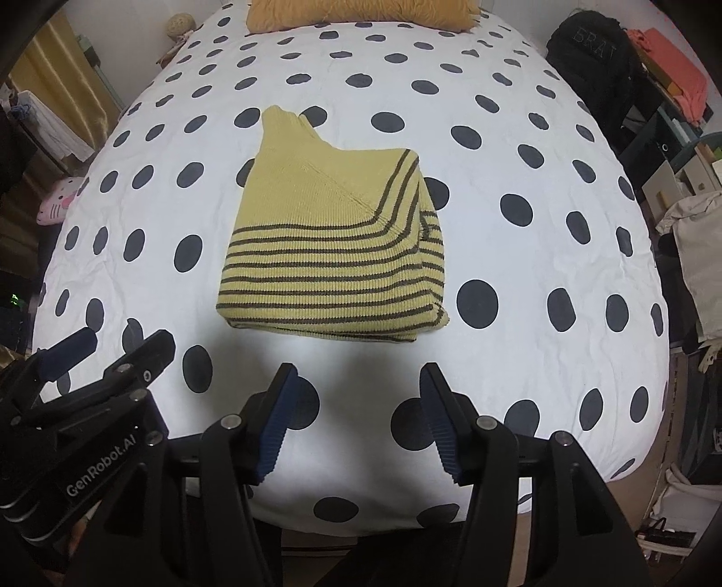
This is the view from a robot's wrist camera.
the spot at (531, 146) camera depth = 44.5 centimetres.
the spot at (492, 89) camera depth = 50.4 centimetres.
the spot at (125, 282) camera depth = 34.9 centimetres.
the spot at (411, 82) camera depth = 49.2 centimetres.
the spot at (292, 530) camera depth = 31.0 centimetres.
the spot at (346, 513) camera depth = 29.7 centimetres.
